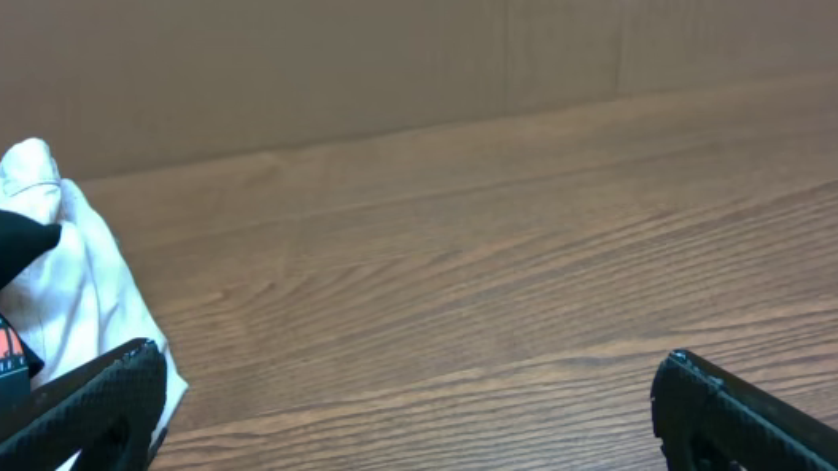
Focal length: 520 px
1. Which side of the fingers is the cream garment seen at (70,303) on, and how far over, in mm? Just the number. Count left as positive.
200
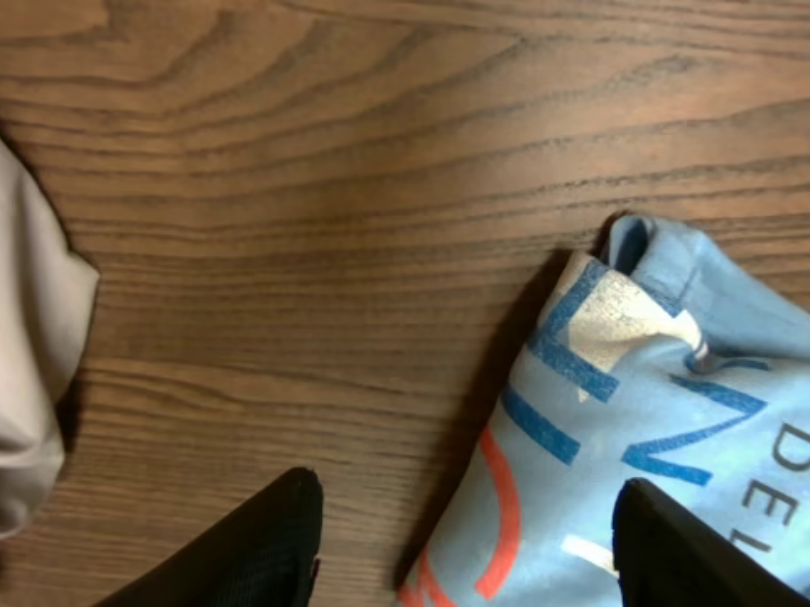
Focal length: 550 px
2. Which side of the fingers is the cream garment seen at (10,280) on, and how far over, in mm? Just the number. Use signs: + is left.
145
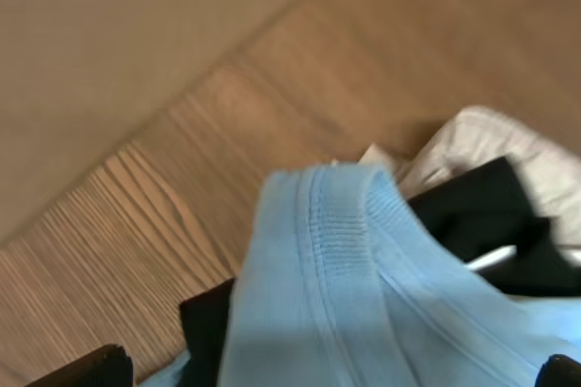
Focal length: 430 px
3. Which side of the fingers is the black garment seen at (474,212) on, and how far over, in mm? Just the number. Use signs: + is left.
-59
